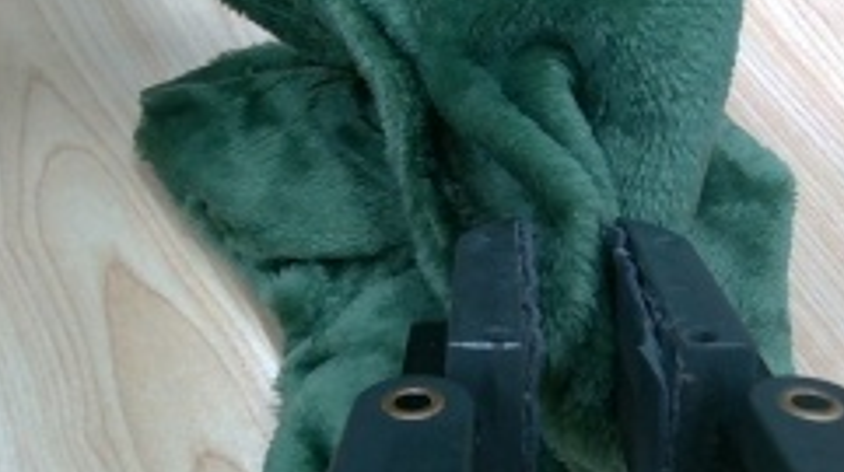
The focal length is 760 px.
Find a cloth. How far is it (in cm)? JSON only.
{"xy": [485, 85], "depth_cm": 11.7}
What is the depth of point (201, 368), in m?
0.178
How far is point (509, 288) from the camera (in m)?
0.086
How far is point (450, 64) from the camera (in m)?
0.122
